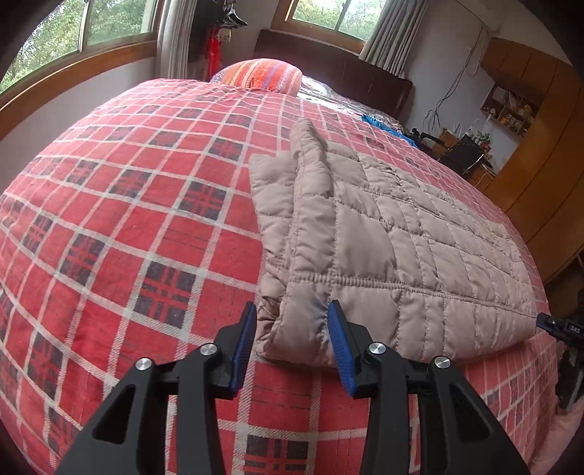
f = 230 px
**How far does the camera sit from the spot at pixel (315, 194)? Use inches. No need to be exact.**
6 in

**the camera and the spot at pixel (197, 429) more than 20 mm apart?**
Yep

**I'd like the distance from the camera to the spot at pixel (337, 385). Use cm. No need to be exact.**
13 cm

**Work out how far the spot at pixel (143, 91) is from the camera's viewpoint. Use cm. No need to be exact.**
35 cm

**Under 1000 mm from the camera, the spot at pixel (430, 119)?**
Nope

